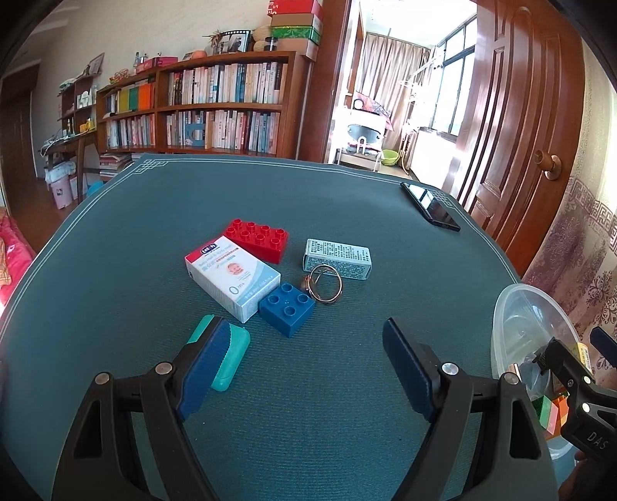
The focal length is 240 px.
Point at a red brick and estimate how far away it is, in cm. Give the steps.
Position in the image: (257, 238)
Endpoints: (223, 231), (285, 248)
Apparent size = √((285 − 223)² + (248 − 231)²) = 64 px
Real size ≈ 6.4 cm
Depth = focal length × real size ÷ apparent size = 240 × 6.4 ÷ 64 = 24.0 cm
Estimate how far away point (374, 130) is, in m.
2.517
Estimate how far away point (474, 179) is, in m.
0.803
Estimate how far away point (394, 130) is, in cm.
384.6
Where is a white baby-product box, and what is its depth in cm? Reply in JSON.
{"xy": [232, 278], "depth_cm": 17.9}
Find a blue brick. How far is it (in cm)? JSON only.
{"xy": [286, 307], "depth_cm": 17.0}
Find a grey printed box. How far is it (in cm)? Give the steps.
Position in the image: (336, 259)
Endpoints: (304, 254), (371, 265)
Apparent size = √((371 − 304)² + (265 − 254)²) = 68 px
Real size ≈ 6.5 cm
Depth = focal length × real size ÷ apparent size = 240 × 6.5 ÷ 68 = 22.9 cm
